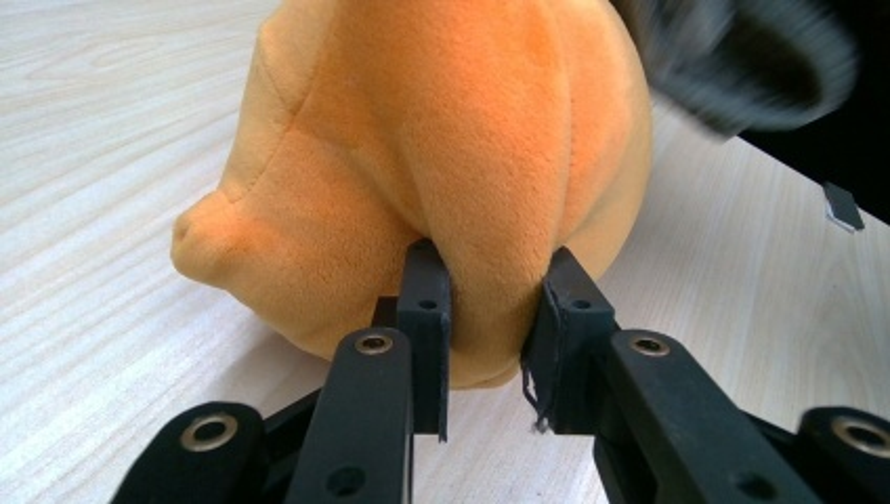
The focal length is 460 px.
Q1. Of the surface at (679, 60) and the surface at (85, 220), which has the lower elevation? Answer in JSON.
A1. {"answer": "surface at (85, 220)"}

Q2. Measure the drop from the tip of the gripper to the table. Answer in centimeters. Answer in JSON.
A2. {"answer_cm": 7.0}

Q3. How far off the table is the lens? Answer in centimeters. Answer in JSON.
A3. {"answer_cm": 15.2}

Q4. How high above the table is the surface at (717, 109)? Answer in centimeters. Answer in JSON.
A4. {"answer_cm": 8.4}

